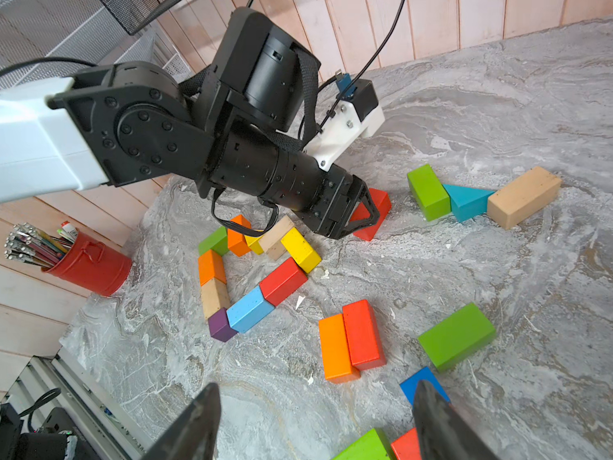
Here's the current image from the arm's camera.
**Question:** Tell me the width of the green brick located at (x=428, y=191) in the real world.
A. 35 mm
B. 71 mm
C. 300 mm
D. 146 mm
**Answer:** A

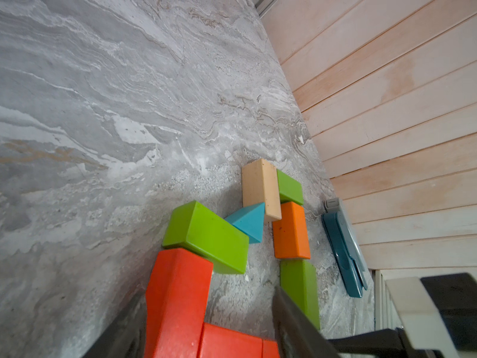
**Question:** Tell me the width of the orange brick located at (x=289, y=229) in the real world.
A. 26 mm
B. 10 mm
C. 16 mm
D. 40 mm
**Answer:** D

